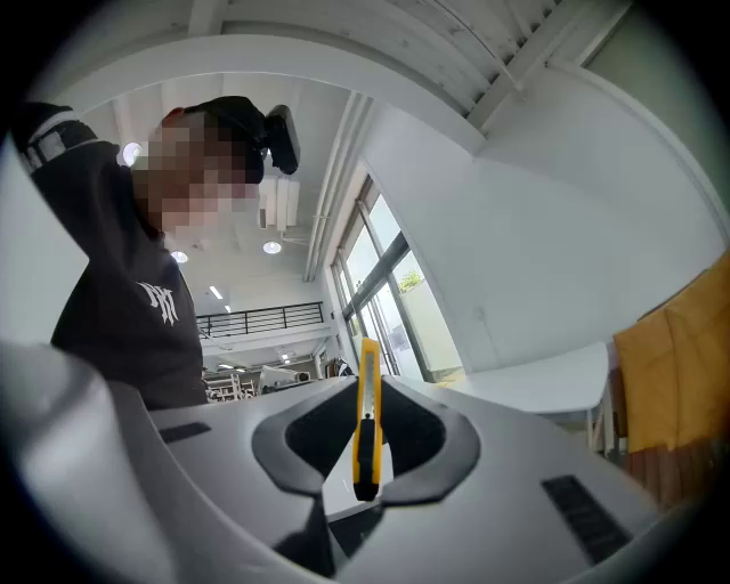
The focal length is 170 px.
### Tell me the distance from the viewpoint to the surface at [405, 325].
approx. 266.7 centimeters

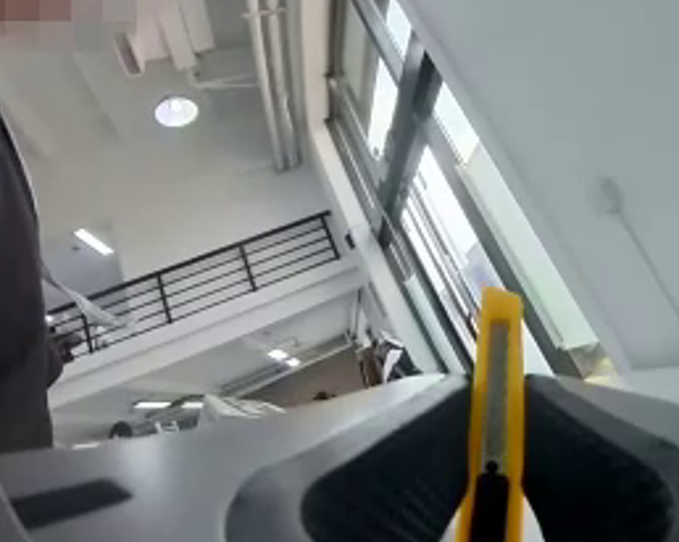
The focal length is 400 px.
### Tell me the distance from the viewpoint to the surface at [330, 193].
approx. 546.2 centimeters

